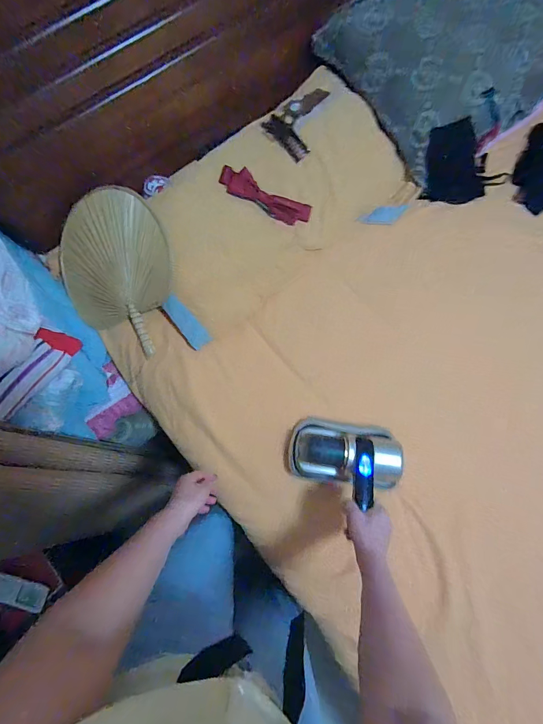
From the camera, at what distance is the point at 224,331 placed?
763 millimetres

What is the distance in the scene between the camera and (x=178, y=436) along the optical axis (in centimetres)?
75.8

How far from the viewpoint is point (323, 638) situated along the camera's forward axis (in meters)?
0.636

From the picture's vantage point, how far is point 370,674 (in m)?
0.357

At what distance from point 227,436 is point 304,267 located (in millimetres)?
437

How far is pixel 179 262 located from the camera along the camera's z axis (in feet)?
2.277

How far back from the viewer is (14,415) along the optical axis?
557 mm

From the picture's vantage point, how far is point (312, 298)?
802mm

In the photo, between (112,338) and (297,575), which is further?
(112,338)

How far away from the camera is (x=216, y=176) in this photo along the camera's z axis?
71.9cm

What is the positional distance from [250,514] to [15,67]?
0.973 meters

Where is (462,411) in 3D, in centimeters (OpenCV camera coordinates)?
(42.7, 11.2, 74.4)

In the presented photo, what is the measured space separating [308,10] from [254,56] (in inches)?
5.76

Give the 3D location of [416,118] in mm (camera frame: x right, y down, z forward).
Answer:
(336, -565, 773)

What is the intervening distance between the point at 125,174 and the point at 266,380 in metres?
0.614

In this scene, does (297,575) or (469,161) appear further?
(469,161)

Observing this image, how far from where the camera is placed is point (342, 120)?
746 millimetres

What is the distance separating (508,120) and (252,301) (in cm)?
76.7

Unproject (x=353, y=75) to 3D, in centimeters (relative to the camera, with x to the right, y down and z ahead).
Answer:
(19.4, -68.1, 79.2)

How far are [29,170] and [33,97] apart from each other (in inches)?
5.05
